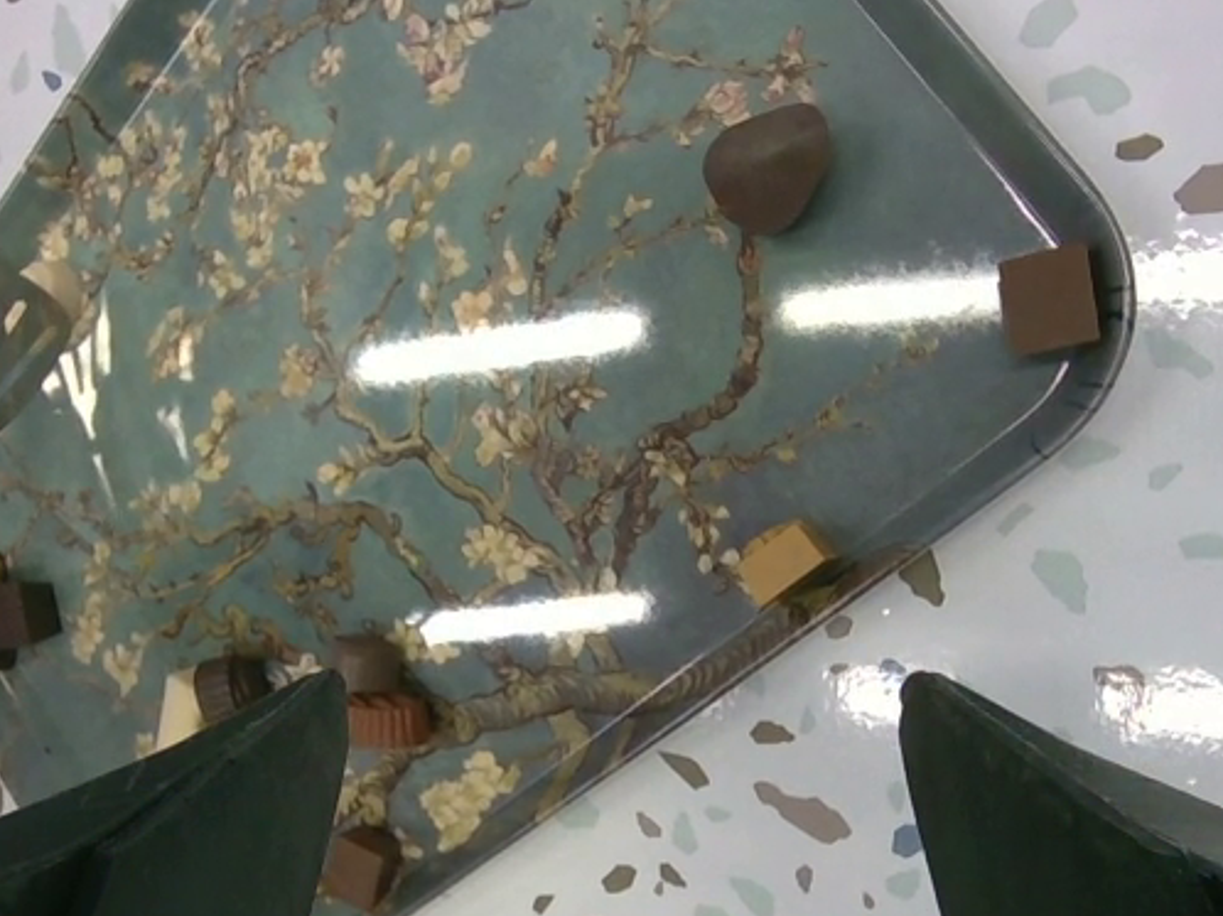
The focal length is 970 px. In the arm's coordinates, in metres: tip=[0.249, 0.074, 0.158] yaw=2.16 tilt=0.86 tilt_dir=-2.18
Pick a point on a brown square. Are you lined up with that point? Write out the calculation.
Brown square: pixel (1044, 288)
Where the gripper would land if lowered vertically: (811, 603)
Gap right in the image ≈ 0.058 m
Gap up in the image ≈ 0.081 m
Image right, in the arm's axes = (cos(yaw), sin(yaw)) = (cos(2.16), sin(2.16)) = (-0.556, 0.831)
Image up, in the arm's axes = (-sin(yaw), cos(yaw)) = (-0.831, -0.556)
Move = gap right · image right + gap up · image up = 0.058 · (-0.556, 0.831) + 0.081 · (-0.831, -0.556) = (-0.100, 0.003) m
New position = tip + move = (0.249, 0.074) + (-0.100, 0.003) = (0.149, 0.077) m
Length of the move = √((-0.100)² + 0.003²) = 0.100 m
Lined up (within 0.02 m)? 0.100 ≥ 0.02, so no
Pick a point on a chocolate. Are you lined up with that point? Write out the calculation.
Chocolate: pixel (767, 165)
Where the gripper would land if lowered vertically: (811, 603)
Gap right in the image ≈ -0.008 m
Gap up in the image ≈ 0.114 m
Image right, in the arm's axes = (cos(yaw), sin(yaw)) = (cos(2.16), sin(2.16)) = (-0.556, 0.831)
Image up, in the arm's axes = (-sin(yaw), cos(yaw)) = (-0.831, -0.556)
Move = gap right · image right + gap up · image up = -0.008 · (-0.556, 0.831) + 0.114 · (-0.831, -0.556) = (-0.090, -0.070) m
New position = tip + move = (0.249, 0.074) + (-0.090, -0.070) = (0.159, 0.004) m
Length of the move = √((-0.090)² + (-0.070)²) = 0.114 m
Lined up (within 0.02 m)? 0.114 ≥ 0.02, so no
